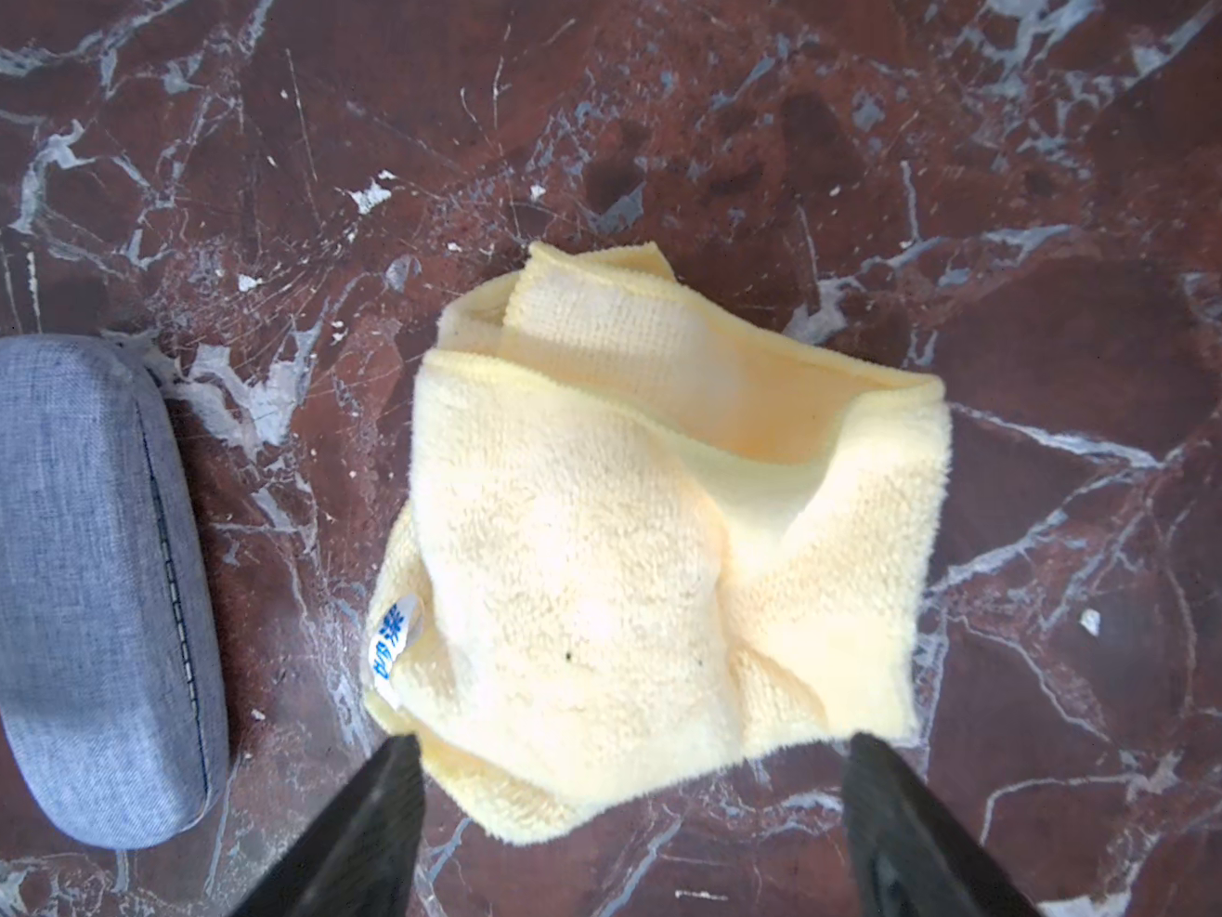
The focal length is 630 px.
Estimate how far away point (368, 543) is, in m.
0.21
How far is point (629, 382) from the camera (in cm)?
14.4
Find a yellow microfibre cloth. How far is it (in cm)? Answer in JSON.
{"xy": [652, 577], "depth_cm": 14.3}
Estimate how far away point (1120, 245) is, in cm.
16.6
